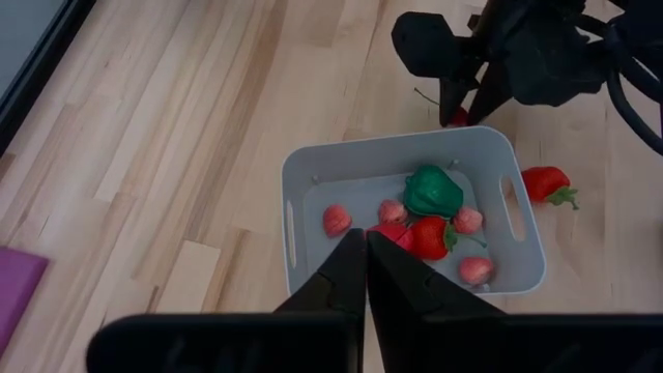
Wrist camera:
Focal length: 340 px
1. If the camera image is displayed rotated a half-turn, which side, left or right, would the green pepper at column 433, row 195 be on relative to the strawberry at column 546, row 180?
right
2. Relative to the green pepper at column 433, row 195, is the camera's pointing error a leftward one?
yes
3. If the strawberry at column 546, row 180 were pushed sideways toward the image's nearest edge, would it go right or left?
right
